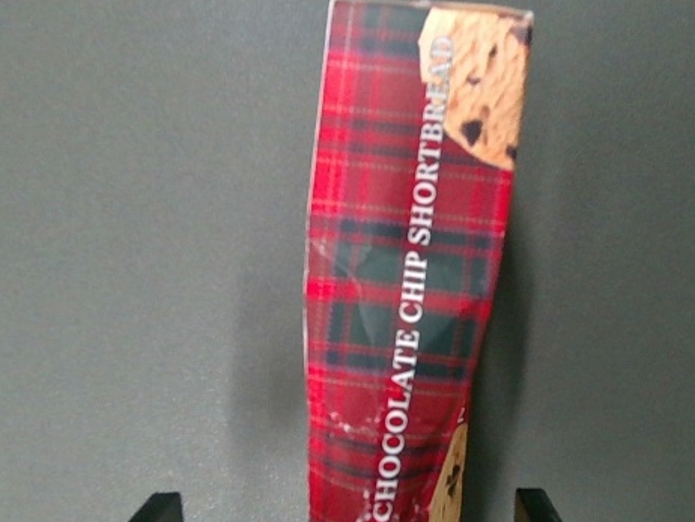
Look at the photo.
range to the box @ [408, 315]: 11.8 cm
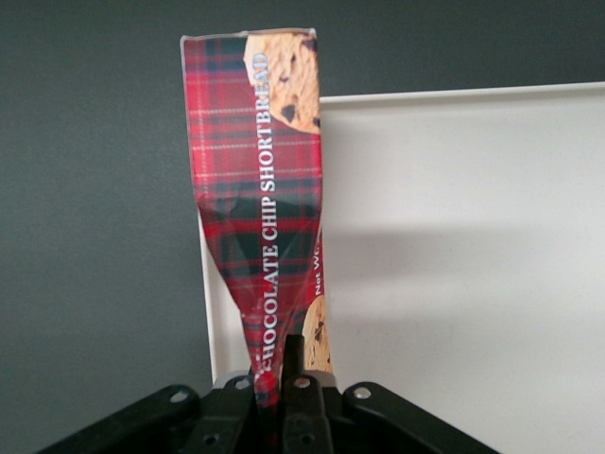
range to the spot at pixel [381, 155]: 22.2 cm
